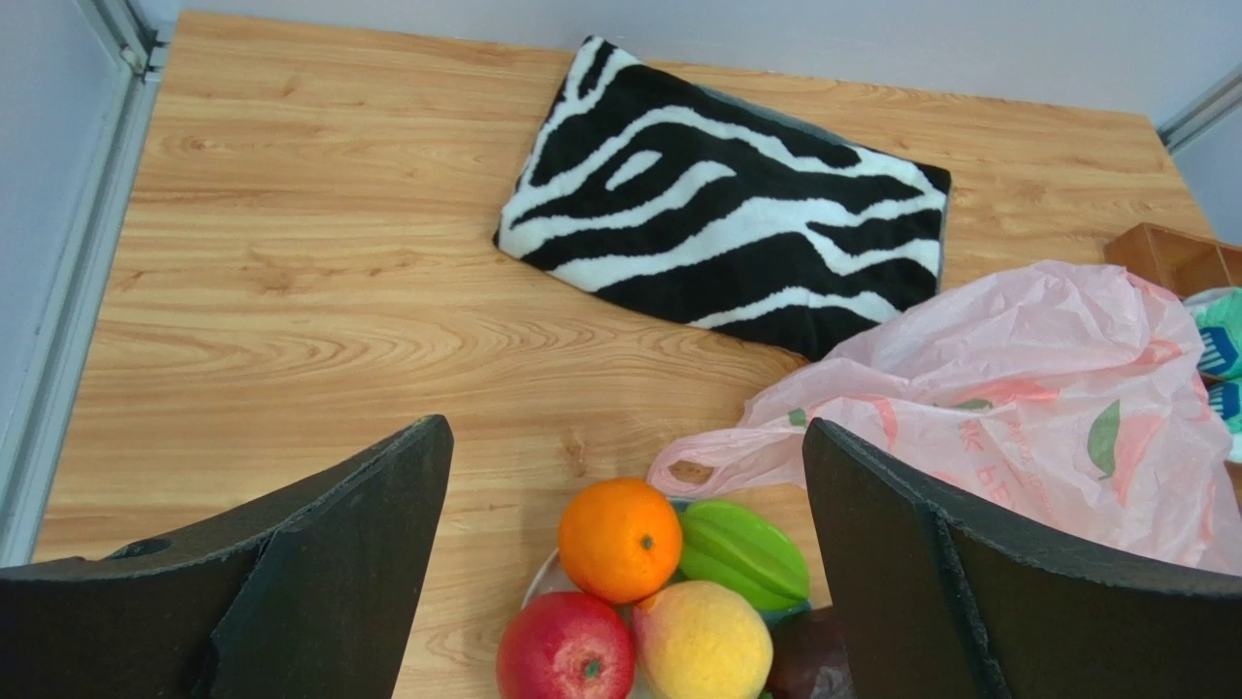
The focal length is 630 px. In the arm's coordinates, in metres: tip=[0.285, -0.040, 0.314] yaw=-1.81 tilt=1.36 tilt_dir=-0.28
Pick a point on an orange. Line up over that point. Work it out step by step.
Orange: at (618, 535)
Going straight down, the gripper lands at: (535, 592)
Error right in the image ≈ 0.040 m
Error up in the image ≈ 0.024 m
Image right, in the arm's axes = (cos(yaw), sin(yaw)) = (cos(-1.81), sin(-1.81)) = (-0.237, -0.972)
Image up, in the arm's axes = (-sin(yaw), cos(yaw)) = (0.972, -0.237)
Move = error right * image right + error up * image up = 0.040 * (-0.237, -0.972) + 0.024 * (0.972, -0.237) = (0.014, -0.045) m
New position = tip + move = (0.285, -0.040) + (0.014, -0.045) = (0.299, -0.085) m
Distance to move = sqrt(0.014^2 + (-0.045)^2) = 0.047 m
Lined up before the move (within 0.02 m)? 0.047 >= 0.02, so no
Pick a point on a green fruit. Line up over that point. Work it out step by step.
Green fruit: at (739, 554)
Going straight down, the gripper lands at: (535, 592)
Error right in the image ≈ 0.121 m
Error up in the image ≈ 0.020 m
Image right, in the arm's axes = (cos(yaw), sin(yaw)) = (cos(-1.81), sin(-1.81)) = (-0.237, -0.972)
Image up, in the arm's axes = (-sin(yaw), cos(yaw)) = (0.972, -0.237)
Move = error right * image right + error up * image up = 0.121 * (-0.237, -0.972) + 0.020 * (0.972, -0.237) = (-0.009, -0.122) m
New position = tip + move = (0.285, -0.040) + (-0.009, -0.122) = (0.276, -0.162) m
Distance to move = sqrt((-0.009)^2 + (-0.122)^2) = 0.122 m
Lined up before the move (within 0.02 m)? 0.122 >= 0.02, so no
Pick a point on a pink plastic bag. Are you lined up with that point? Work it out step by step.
Pink plastic bag: at (1024, 386)
Going straight down, the gripper lands at: (535, 592)
Error right in the image ≈ 0.311 m
Error up in the image ≈ 0.129 m
Image right, in the arm's axes = (cos(yaw), sin(yaw)) = (cos(-1.81), sin(-1.81)) = (-0.237, -0.972)
Image up, in the arm's axes = (-sin(yaw), cos(yaw)) = (0.972, -0.237)
Move = error right * image right + error up * image up = 0.311 * (-0.237, -0.972) + 0.129 * (0.972, -0.237) = (0.052, -0.333) m
New position = tip + move = (0.285, -0.040) + (0.052, -0.333) = (0.337, -0.373) m
Distance to move = sqrt(0.052^2 + (-0.333)^2) = 0.337 m
Lined up (within 0.02 m)? 0.337 >= 0.02, so no
